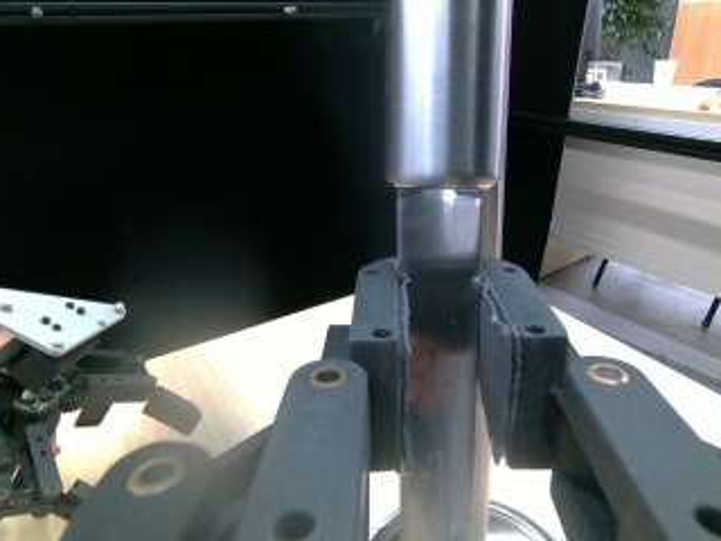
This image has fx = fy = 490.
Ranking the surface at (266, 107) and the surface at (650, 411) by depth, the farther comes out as the surface at (266, 107).
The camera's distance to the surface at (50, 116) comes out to 960mm.
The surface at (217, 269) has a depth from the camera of 1197mm.
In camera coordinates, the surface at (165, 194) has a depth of 1096mm.
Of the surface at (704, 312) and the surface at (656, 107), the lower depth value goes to the surface at (656, 107).
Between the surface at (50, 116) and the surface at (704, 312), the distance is 2093mm.
